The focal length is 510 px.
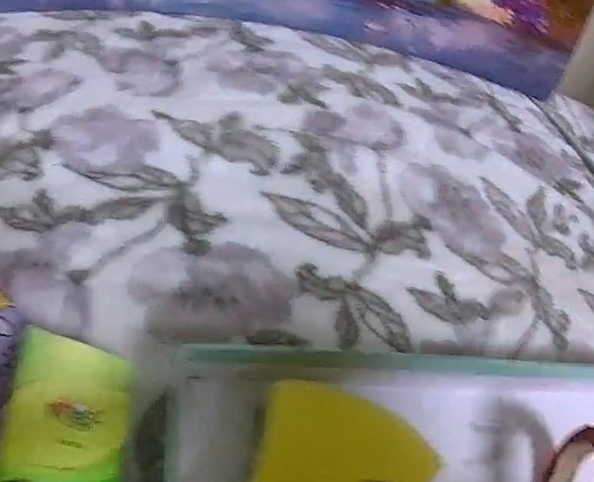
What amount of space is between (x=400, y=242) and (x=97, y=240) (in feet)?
0.533

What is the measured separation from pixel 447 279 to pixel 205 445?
0.162 meters

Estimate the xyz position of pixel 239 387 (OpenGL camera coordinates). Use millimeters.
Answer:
(-24, -62, -208)

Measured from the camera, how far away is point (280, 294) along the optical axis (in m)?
0.246

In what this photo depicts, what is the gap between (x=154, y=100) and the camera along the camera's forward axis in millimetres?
308

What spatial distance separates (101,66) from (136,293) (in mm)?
184

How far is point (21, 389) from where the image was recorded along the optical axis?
0.504 ft

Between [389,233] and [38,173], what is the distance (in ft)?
0.644

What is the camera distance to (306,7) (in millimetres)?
384

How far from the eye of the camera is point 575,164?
0.399 meters

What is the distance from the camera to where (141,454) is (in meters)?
0.186

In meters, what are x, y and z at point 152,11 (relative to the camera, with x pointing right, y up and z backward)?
(-0.105, 0.190, -0.374)

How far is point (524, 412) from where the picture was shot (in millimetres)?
241

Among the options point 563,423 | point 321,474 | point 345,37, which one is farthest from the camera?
point 345,37

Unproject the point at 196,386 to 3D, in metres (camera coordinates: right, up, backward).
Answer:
(-0.042, -0.061, -0.204)

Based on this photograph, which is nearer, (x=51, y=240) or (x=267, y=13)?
(x=51, y=240)

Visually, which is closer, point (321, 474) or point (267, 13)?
point (321, 474)

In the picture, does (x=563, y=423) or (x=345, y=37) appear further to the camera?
(x=345, y=37)

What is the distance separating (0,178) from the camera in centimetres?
24.7

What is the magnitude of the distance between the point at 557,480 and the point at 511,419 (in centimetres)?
4.1

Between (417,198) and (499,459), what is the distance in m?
0.158

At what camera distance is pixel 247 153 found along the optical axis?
11.60 inches

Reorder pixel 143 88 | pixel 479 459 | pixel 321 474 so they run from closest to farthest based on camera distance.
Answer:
pixel 321 474, pixel 479 459, pixel 143 88
